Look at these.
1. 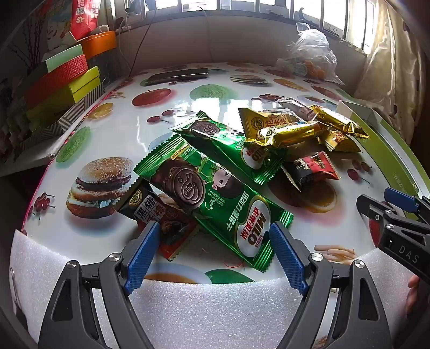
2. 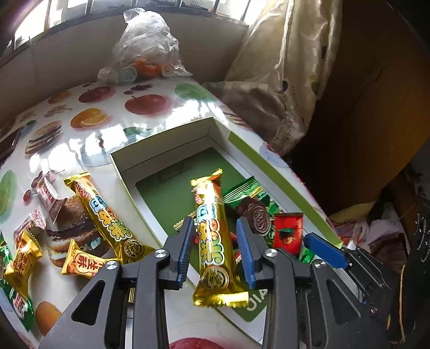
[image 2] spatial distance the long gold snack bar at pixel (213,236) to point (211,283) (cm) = 3
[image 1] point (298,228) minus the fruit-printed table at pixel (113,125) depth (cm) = -11
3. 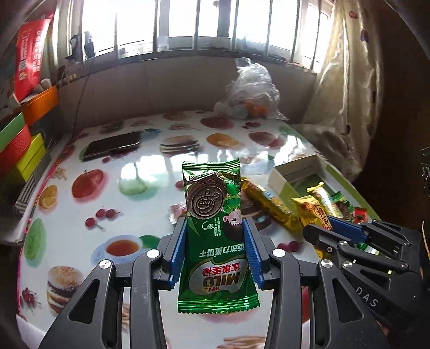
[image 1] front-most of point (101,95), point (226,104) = point (226,104)
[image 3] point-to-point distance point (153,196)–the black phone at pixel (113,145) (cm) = 21
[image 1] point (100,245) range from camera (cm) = 11
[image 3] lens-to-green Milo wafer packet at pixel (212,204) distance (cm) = 12
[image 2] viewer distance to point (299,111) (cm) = 48
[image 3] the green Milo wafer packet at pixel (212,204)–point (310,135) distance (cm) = 67
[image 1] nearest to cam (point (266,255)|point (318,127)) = point (266,255)
